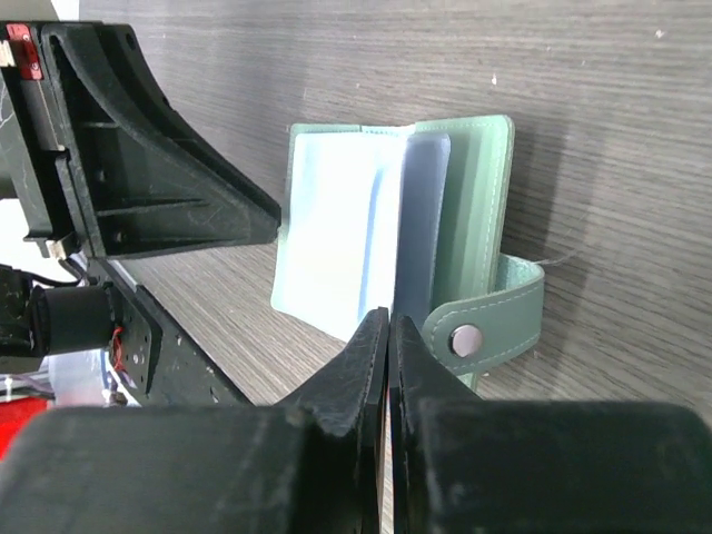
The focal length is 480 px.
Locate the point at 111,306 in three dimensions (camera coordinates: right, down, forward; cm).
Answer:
(-22.8, 3.7, 47.1)

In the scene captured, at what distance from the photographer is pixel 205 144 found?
255mm

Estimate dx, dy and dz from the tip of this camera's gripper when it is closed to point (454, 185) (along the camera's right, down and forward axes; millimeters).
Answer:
(25, -46, 16)

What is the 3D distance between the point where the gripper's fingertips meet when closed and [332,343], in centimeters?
10.9

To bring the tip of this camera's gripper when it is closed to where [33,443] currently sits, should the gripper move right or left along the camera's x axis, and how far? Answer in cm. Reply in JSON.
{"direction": "left", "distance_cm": 3.1}

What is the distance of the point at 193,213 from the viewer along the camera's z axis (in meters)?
0.242

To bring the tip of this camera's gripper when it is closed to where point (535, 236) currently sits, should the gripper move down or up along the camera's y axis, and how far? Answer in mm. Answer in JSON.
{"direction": "up", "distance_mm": 28}

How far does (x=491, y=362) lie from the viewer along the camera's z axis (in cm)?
13.7

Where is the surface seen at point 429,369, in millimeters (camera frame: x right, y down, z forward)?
(15, 20, 94)

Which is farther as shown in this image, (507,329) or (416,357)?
(507,329)

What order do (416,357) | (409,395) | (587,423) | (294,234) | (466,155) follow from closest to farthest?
(587,423)
(409,395)
(416,357)
(466,155)
(294,234)

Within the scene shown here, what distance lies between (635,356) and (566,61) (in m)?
0.098

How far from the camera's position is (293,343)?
0.281 meters

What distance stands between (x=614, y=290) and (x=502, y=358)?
0.043 meters

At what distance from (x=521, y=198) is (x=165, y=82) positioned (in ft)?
1.128

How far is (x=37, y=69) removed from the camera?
19.8 cm

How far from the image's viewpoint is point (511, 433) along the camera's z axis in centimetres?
3.1

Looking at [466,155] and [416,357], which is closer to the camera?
[416,357]

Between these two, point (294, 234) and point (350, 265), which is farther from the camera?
point (294, 234)

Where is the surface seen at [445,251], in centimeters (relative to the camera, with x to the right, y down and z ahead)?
(3.2, -0.5, 16.6)

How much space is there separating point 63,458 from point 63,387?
0.777 meters

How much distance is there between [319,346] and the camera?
262mm

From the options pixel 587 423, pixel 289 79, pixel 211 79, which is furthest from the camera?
pixel 211 79

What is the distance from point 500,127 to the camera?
154 millimetres

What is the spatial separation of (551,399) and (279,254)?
6.18 inches

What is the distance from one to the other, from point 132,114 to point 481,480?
0.748 feet

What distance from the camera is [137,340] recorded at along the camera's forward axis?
44.8cm
